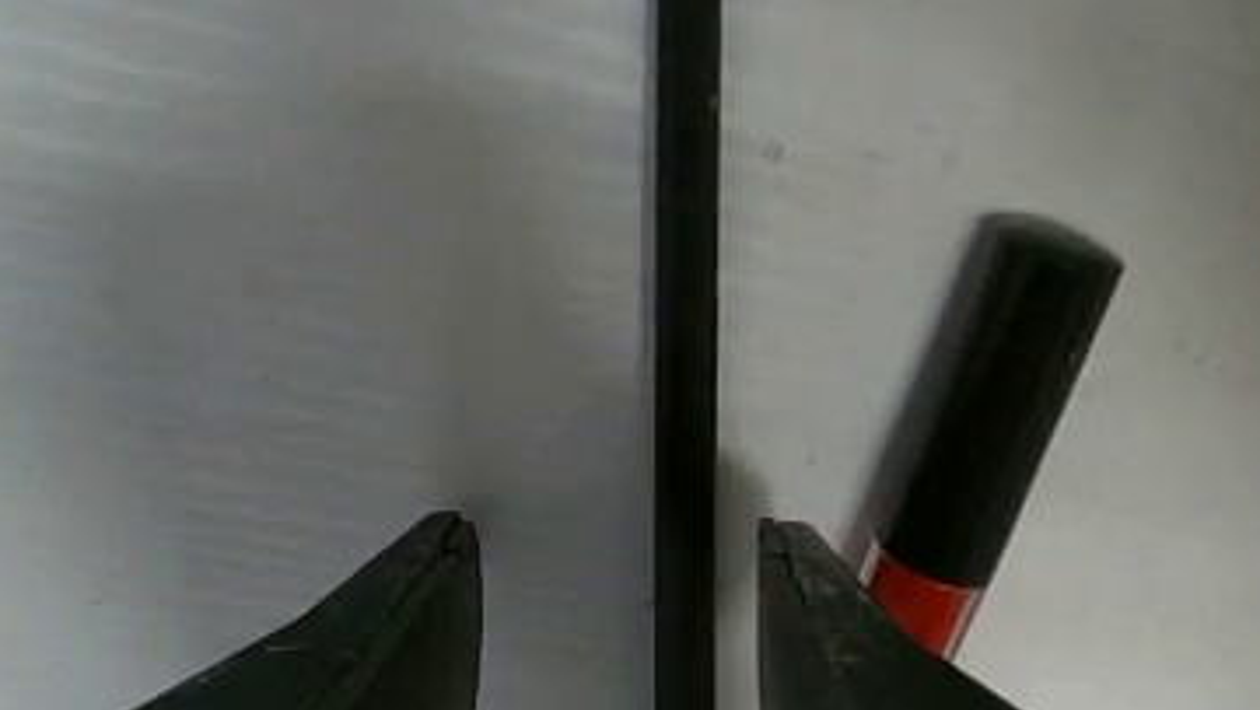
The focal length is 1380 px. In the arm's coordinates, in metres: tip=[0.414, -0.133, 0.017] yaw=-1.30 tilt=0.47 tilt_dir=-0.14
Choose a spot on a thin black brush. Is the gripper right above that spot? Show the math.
Thin black brush: at (684, 421)
Going straight down, the gripper lands at: (607, 528)
Error right in the image: about 0.008 m
Error up in the image: about 0.014 m
Image right, in the arm's axes = (cos(yaw), sin(yaw)) = (cos(-1.30), sin(-1.30)) = (0.267, -0.964)
Image up, in the arm's axes = (-sin(yaw), cos(yaw)) = (0.964, 0.267)
Move = error right * image right + error up * image up = 0.008 * (0.267, -0.964) + 0.014 * (0.964, 0.267) = (0.016, -0.004) m
Target = tip + move = (0.414, -0.133) + (0.016, -0.004) = (0.430, -0.137) m
Distance to move = sqrt(0.016^2 + (-0.004)^2) = 0.016 m
Lined up (within 0.02 m)? 0.016 < 0.02, so yes
